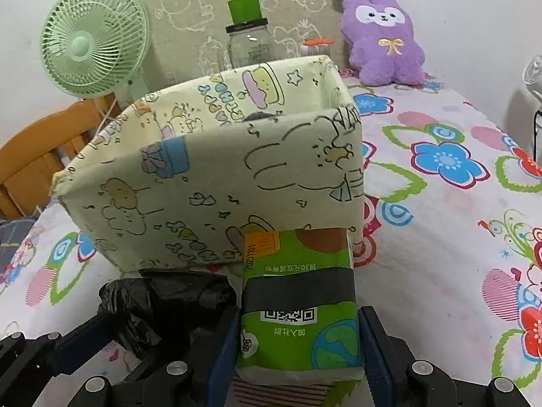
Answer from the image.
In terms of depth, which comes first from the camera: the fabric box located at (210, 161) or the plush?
the fabric box
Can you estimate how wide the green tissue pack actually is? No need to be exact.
about 0.05 m
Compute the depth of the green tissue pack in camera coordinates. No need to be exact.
about 0.11 m
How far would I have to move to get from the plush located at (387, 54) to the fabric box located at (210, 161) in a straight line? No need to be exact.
about 0.41 m
